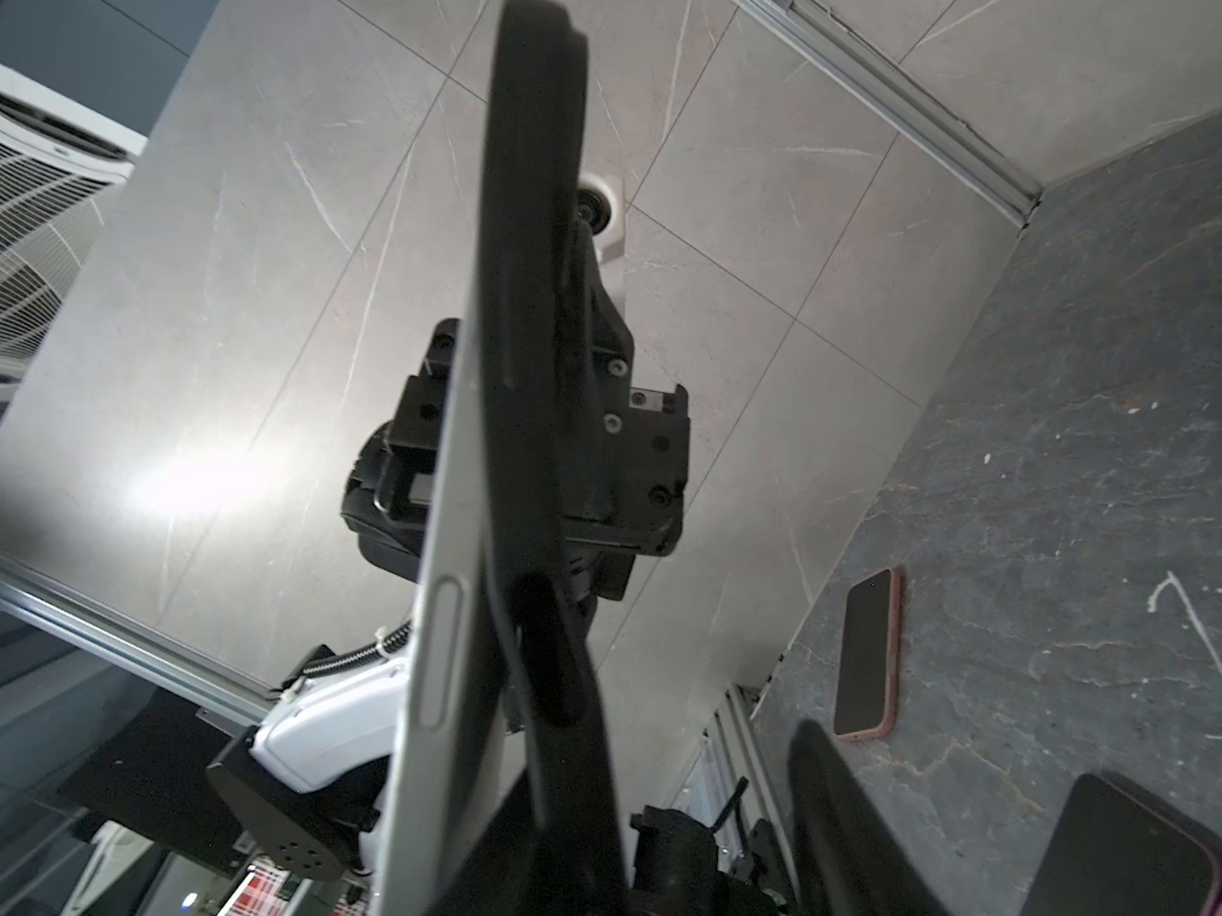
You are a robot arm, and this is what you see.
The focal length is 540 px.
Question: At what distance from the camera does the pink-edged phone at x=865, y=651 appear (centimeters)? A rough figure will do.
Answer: ~51 centimeters

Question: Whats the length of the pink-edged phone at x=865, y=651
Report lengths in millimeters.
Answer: ~149 millimeters

